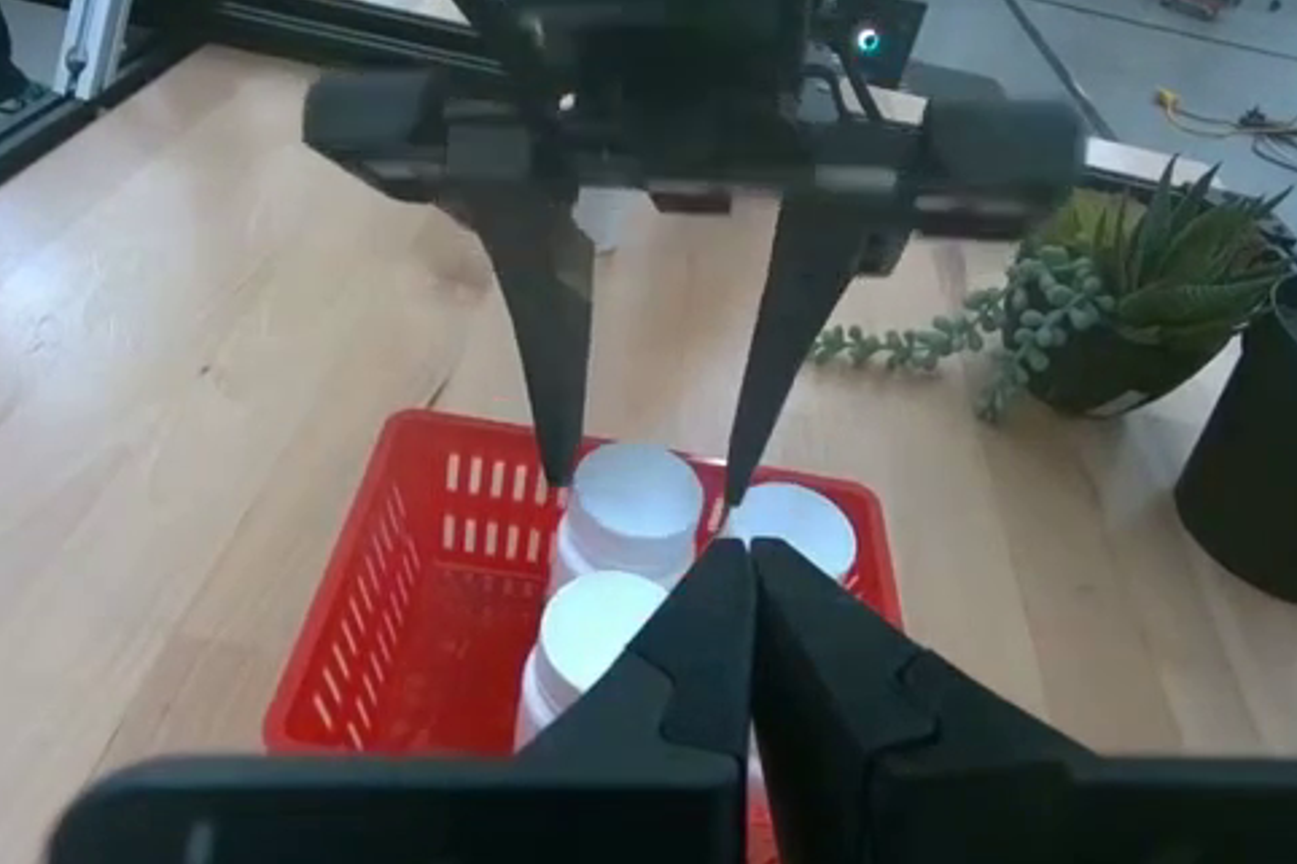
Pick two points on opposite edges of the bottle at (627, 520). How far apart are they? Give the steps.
Physical size ≈ 3.5 cm
Opposite edges: (567, 513), (695, 529)
Apparent size = √((695 − 567)² + (529 − 513)²) = 129 px
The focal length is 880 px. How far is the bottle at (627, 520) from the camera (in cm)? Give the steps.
Depth = focal length × physical size ÷ apparent size = 880 × 3.5 ÷ 129 = 23.9 cm
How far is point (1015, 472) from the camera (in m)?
0.391
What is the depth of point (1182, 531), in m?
0.383
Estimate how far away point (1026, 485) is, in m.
0.385
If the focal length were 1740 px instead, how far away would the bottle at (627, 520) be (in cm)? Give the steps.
Depth = focal length × physical size ÷ apparent size = 1740 × 3.5 ÷ 129 = 47.2 cm
